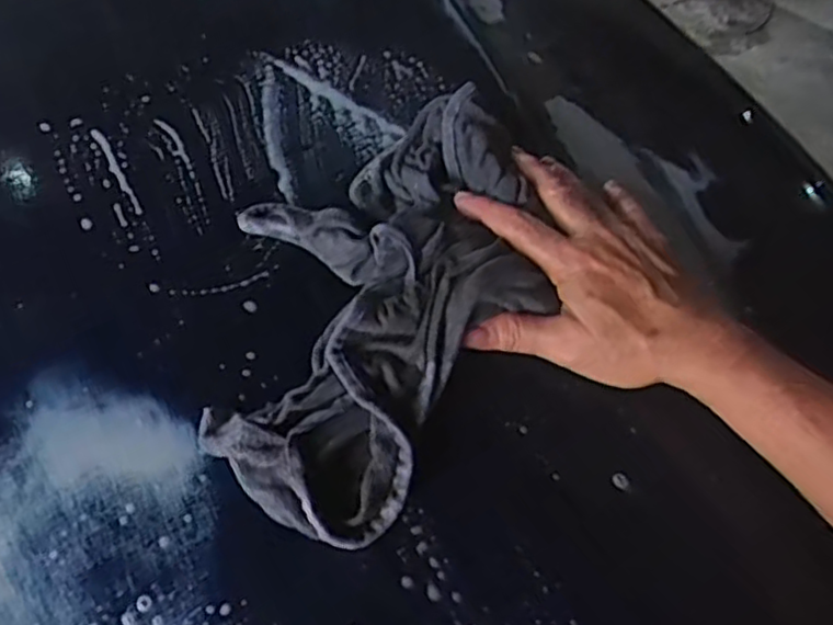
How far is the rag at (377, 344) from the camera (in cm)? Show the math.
Edge pixels: (503, 125), (234, 477)
Actual size ≈ 25.9 cm
Apparent size = √((503 − 234)² + (477 − 125)²) = 443 px
Focal length ≈ 740 px
Depth = focal length × actual size ÷ apparent size = 740 × 25.9 ÷ 443 = 43.3 cm
